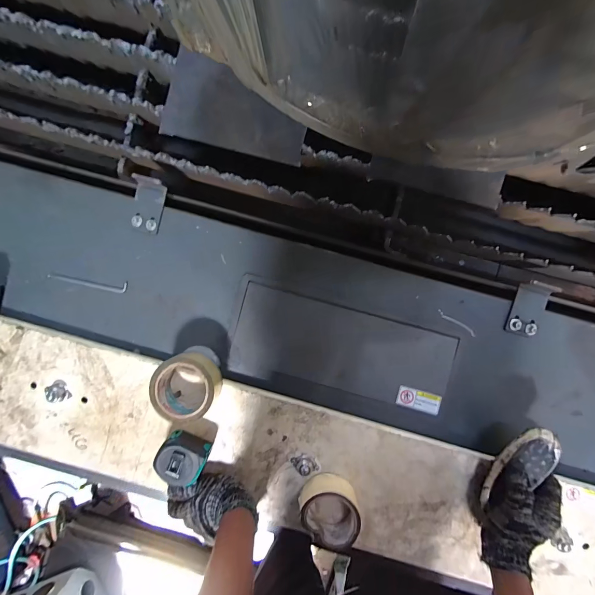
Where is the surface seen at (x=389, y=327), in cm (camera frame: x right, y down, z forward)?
(15.5, 5.0, 53.7)

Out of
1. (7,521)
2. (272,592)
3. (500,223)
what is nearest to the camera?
(272,592)

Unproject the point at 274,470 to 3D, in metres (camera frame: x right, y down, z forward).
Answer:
(-0.037, 0.286, 0.528)

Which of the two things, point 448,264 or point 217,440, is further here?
point 448,264

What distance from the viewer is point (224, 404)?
1.729 feet

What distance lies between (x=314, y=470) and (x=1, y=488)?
1652 millimetres

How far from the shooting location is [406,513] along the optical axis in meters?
0.522

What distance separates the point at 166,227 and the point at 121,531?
143.8 cm

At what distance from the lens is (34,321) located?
534 mm

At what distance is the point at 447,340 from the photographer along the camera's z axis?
20.94 inches

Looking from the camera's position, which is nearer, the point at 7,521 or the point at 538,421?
the point at 538,421

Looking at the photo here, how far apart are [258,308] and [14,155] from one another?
0.532 metres

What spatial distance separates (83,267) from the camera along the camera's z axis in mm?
561

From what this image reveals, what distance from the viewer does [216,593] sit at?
39.4cm

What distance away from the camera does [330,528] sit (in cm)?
51.2

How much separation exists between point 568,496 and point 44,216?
998 mm

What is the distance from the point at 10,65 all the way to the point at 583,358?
1078mm

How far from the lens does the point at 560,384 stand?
53.1 centimetres

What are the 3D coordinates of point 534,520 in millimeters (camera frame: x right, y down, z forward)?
(323, 304, 436)

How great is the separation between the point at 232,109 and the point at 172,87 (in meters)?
0.104

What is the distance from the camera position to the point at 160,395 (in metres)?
0.498

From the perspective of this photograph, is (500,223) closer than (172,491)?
No

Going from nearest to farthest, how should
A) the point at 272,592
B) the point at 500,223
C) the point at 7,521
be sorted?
the point at 272,592
the point at 500,223
the point at 7,521
